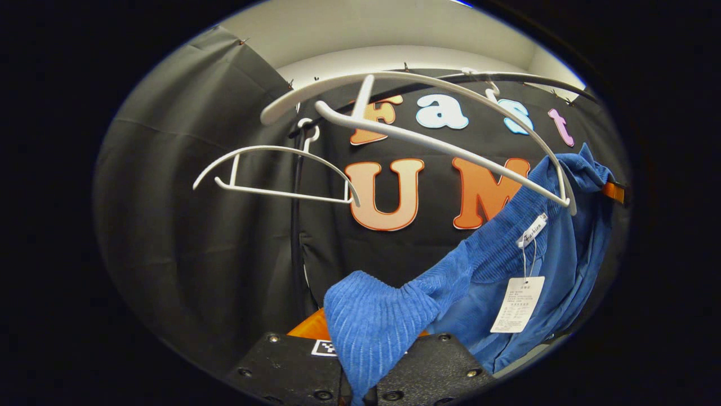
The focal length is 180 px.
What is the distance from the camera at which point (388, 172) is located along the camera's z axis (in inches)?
26.50

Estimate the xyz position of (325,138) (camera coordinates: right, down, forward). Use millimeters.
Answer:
(-161, -358, 780)

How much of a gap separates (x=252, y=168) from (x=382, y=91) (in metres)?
0.55

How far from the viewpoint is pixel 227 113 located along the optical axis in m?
0.41

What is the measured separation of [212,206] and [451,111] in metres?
0.96

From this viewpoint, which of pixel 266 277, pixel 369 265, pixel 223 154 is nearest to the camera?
pixel 223 154

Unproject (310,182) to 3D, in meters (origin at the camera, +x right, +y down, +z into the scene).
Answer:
(-0.227, -0.120, 0.807)

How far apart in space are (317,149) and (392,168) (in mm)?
370

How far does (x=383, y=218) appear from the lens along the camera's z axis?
2.223 feet

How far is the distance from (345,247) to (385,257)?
17.8 centimetres

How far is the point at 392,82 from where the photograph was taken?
67.9 centimetres

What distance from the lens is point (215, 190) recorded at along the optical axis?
1.344 feet

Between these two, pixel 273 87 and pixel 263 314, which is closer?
pixel 263 314

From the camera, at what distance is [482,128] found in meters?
0.55

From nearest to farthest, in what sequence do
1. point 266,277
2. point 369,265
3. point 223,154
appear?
point 223,154
point 266,277
point 369,265

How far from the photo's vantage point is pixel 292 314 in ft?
2.14

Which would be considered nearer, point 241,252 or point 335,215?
point 241,252

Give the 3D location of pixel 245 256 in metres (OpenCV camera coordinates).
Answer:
(-0.388, 0.195, 0.505)

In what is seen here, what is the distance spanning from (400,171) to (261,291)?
742 millimetres

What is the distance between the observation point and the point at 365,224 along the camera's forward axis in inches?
27.72

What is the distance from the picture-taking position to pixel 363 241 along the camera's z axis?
719 millimetres

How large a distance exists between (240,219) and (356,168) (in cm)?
49.1
